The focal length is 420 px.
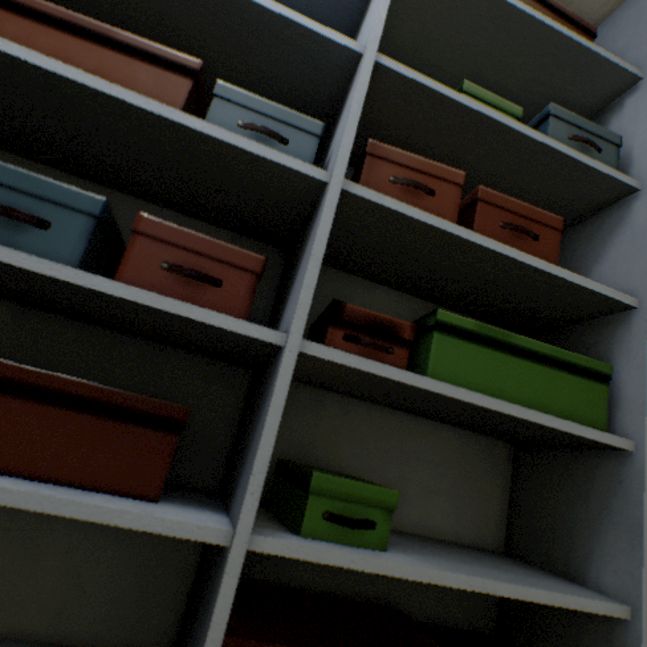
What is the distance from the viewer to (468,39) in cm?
110

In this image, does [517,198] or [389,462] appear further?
[517,198]

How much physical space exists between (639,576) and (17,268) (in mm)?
1127

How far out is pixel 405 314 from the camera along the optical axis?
112 centimetres

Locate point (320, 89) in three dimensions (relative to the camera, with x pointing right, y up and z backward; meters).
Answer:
(-0.01, 0.52, -0.94)

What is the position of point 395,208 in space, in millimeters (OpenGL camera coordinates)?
(133, 211, -781)

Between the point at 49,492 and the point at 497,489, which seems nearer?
the point at 49,492

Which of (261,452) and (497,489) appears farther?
(497,489)

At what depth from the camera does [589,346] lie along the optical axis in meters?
1.00

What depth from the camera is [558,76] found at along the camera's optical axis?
44.8 inches

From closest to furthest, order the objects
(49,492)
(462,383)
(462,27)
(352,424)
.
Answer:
(49,492) < (462,383) < (352,424) < (462,27)

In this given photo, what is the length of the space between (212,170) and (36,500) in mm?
593

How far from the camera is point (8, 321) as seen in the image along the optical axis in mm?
852

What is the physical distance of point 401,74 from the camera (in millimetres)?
859

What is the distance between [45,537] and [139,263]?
564mm

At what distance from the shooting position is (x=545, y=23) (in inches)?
40.3

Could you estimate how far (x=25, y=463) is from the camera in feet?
1.94

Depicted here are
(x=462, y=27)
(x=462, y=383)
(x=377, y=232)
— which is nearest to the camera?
(x=462, y=383)

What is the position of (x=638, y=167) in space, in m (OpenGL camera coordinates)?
(0.76, 0.38, -1.02)

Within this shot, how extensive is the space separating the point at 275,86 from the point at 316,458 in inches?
33.5

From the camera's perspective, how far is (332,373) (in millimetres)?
786

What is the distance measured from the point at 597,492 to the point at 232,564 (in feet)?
2.46

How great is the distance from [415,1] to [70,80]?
2.76 feet
